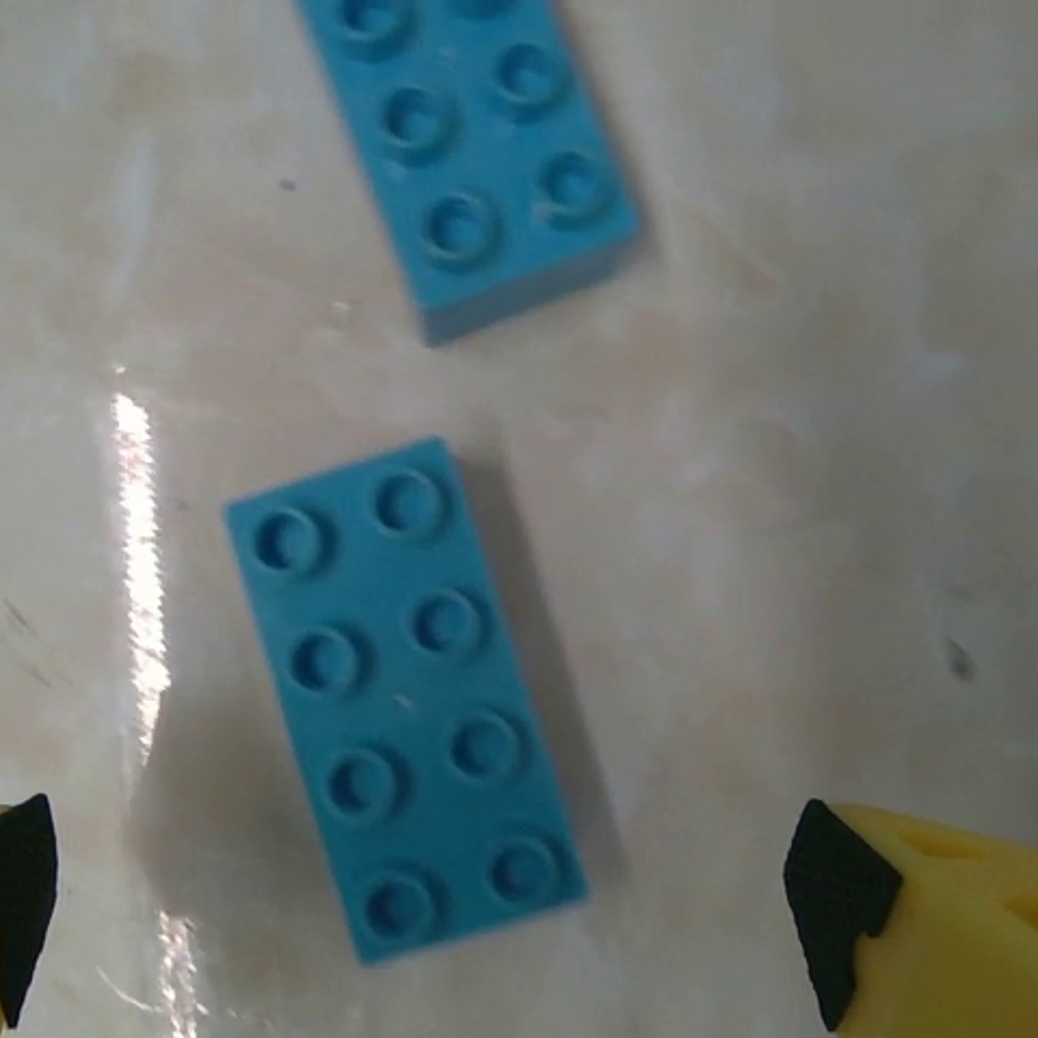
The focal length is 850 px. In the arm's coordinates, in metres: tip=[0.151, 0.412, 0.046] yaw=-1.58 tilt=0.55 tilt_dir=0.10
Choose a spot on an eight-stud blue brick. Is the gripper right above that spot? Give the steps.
Eight-stud blue brick: at (405, 693)
Going straight down, the gripper lands at: (426, 815)
Error right in the image ≈ -0.003 m
Error up in the image ≈ 0.016 m
Image right, in the arm's axes = (cos(yaw), sin(yaw)) = (cos(-1.58), sin(-1.58)) = (-0.009, -1.000)
Image up, in the arm's axes = (-sin(yaw), cos(yaw)) = (1.000, -0.009)
Move = error right × image right + error up × image up = -0.003 × (-0.009, -1.000) + 0.016 × (1.000, -0.009) = (0.016, 0.003) m
Target = tip + move = (0.151, 0.412) + (0.016, 0.003) = (0.167, 0.415) m
Distance to move = √(0.016² + 0.003²) = 0.016 m
Lined up (within 0.02 m)? 0.016 < 0.02, so yes
